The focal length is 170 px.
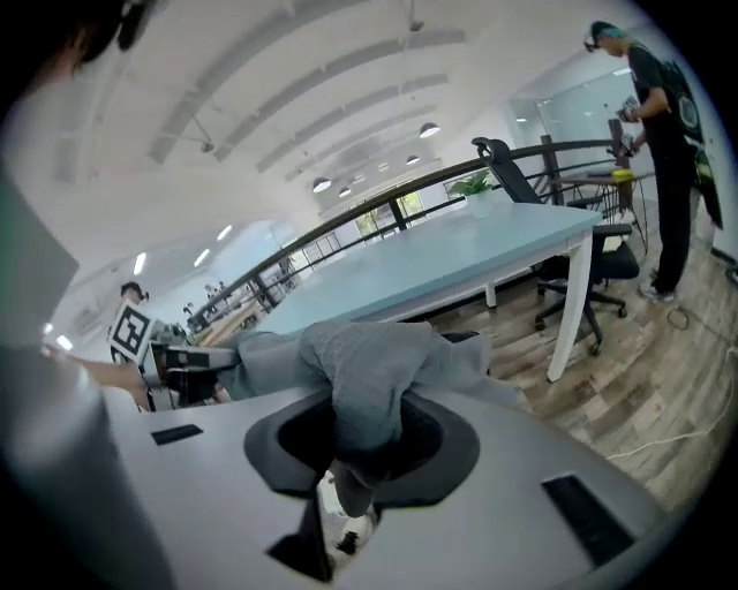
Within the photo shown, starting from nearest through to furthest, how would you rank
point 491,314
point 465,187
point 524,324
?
point 465,187, point 524,324, point 491,314

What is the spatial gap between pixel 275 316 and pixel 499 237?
818mm

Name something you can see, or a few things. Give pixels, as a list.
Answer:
- office chair (605, 271)
- white table leg (574, 303)
- cloth (367, 375)

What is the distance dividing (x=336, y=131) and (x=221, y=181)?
10.478 feet

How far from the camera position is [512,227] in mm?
386

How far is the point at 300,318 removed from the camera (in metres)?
0.516

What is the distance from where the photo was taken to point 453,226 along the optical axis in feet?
2.089

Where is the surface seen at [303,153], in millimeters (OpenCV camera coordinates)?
(-1784, -3968, 4098)

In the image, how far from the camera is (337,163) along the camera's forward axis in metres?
5.171

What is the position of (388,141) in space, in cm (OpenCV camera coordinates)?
(75.9, -515.1, 485.4)

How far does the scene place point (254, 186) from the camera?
3933mm

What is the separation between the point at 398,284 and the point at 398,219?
3.103 feet

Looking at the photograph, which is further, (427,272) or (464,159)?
(464,159)

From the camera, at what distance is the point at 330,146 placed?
4.310m

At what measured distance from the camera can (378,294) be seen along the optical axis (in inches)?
16.30

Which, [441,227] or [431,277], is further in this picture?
[441,227]

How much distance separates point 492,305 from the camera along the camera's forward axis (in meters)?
1.178

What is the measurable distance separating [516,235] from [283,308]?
0.856m
